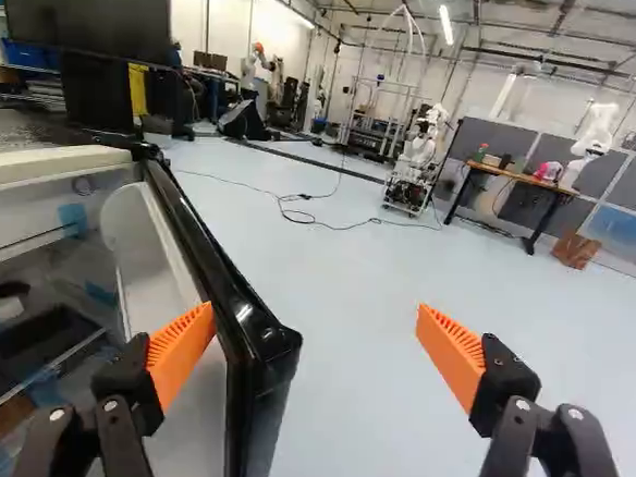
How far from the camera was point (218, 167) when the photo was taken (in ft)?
10.99

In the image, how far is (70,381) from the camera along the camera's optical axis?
0.56 m

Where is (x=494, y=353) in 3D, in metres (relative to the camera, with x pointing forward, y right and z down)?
(0.125, 0.088, 0.057)

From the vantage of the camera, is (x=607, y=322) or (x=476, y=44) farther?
(x=476, y=44)

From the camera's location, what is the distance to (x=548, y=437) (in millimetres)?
95

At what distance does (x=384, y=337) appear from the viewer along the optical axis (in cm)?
129.4

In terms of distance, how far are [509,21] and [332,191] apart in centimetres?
705.9

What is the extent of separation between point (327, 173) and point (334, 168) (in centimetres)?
52.7

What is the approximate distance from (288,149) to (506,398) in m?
5.56

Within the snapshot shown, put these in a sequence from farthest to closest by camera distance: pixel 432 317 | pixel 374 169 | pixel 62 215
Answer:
pixel 374 169 > pixel 62 215 > pixel 432 317

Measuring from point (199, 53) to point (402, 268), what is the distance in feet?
22.89

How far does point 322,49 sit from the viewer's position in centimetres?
861.0

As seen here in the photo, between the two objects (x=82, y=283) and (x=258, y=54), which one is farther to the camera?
(x=258, y=54)

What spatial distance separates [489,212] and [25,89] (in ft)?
21.02

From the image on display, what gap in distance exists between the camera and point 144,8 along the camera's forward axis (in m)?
2.95

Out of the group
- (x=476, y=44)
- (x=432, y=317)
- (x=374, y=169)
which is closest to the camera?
(x=432, y=317)

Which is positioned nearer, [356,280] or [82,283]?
[82,283]

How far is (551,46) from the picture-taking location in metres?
6.11

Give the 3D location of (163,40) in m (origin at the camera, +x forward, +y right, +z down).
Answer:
(3.178, -1.845, -2.365)

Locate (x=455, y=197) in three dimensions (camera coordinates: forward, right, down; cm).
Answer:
(358.2, 188.5, -55.0)

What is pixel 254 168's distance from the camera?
364.0 cm

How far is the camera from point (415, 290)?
176.2 cm

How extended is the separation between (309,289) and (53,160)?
4.197 feet
